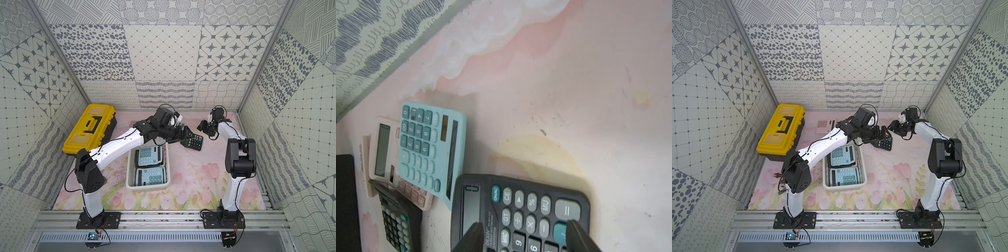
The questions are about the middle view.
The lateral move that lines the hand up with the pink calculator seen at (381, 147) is 26.3 cm left.
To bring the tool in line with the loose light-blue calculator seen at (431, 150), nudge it left.
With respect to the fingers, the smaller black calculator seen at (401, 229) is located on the left.
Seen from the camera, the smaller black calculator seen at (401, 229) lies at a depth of 29.1 cm.
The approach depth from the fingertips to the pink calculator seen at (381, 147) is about 19.1 cm.
